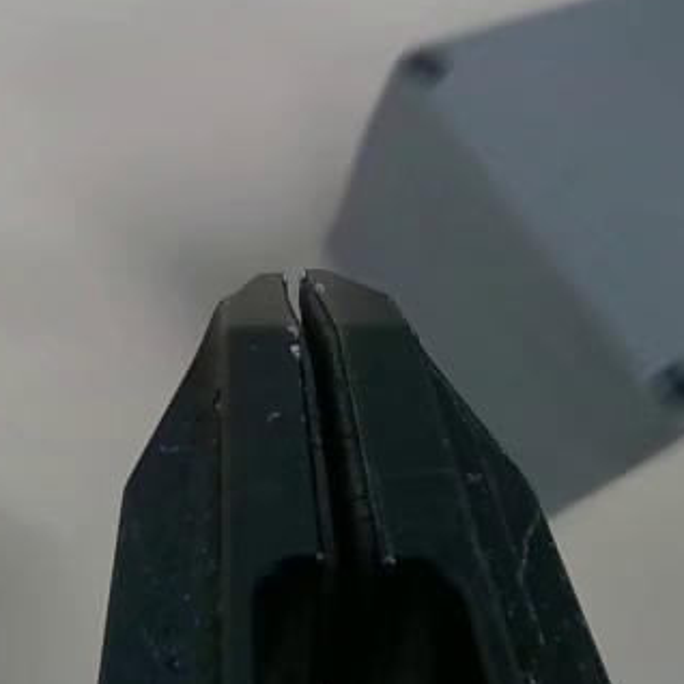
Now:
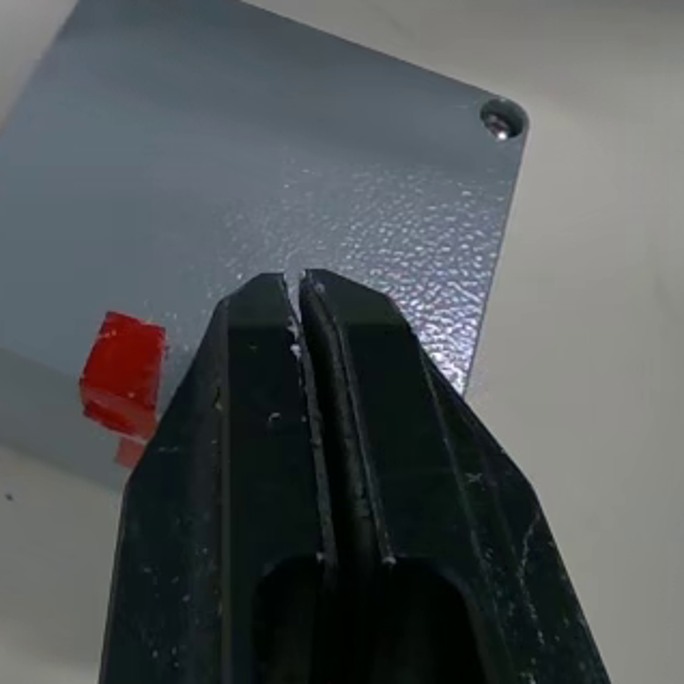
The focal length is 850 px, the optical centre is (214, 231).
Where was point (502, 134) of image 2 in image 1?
moved
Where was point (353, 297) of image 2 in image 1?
on the gripper
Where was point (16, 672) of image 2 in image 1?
hidden
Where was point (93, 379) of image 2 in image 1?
moved
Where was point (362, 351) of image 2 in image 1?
on the gripper
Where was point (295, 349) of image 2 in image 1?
on the gripper
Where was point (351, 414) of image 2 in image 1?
on the gripper
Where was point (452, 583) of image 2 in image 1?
on the gripper
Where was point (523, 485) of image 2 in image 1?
on the gripper
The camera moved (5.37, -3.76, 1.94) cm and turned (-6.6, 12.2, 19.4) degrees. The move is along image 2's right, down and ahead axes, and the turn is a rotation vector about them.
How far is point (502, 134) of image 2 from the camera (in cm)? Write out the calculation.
In image 1: it moved, so can't triangulate
Depth by eye ≈ 13.4 cm
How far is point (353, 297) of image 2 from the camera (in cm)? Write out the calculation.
In image 1: it moves with the camera, so can't triangulate
Depth by eye ≈ 8.8 cm
